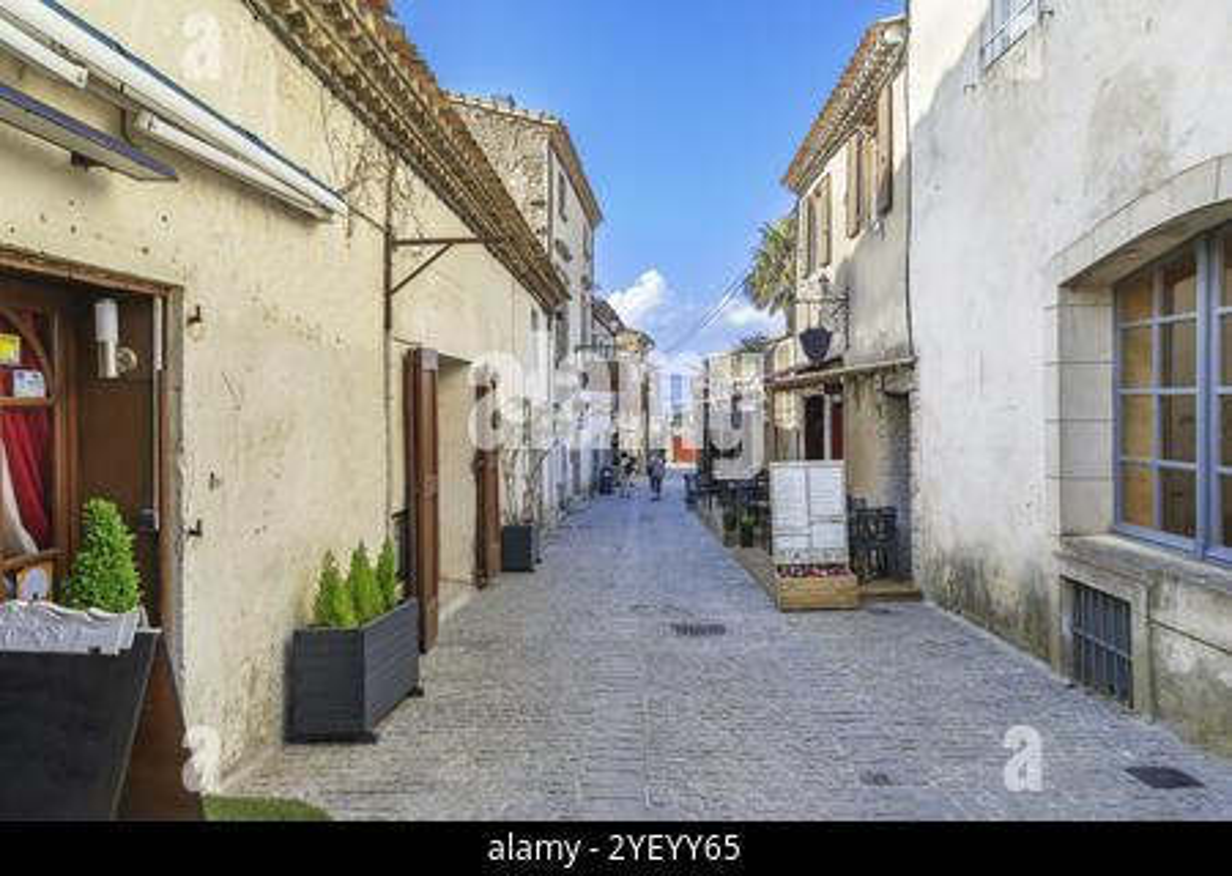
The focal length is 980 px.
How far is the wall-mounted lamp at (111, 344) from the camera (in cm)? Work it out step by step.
Opposite edges: (110, 297), (115, 379)
True span ≈ 33.8 cm
Apparent span = sqrt((115 - 110)^2 + (379 - 297)^2) = 82 px
Distance = focal length * true span / apparent span = 980 * 33.8 / 82 = 404.0 cm
